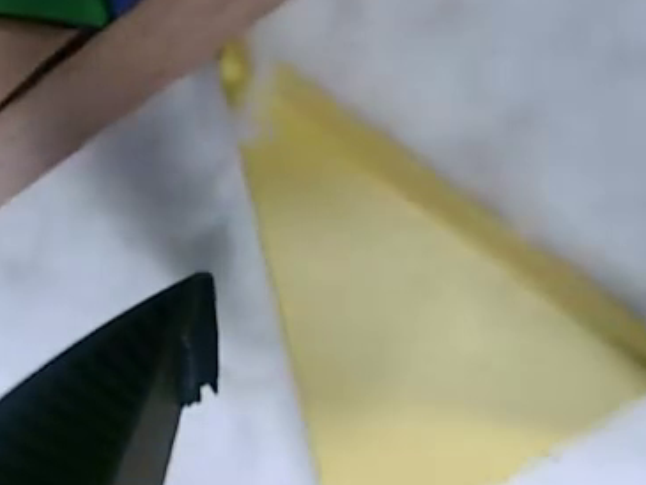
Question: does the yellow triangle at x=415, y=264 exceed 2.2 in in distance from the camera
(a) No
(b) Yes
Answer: b

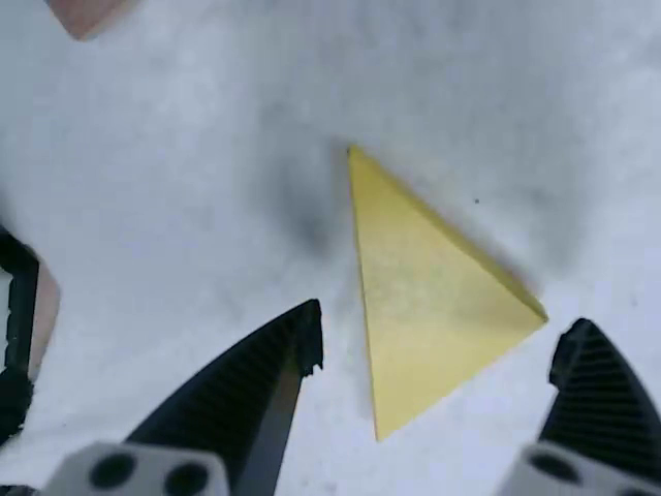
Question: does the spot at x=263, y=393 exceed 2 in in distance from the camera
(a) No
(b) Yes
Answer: b

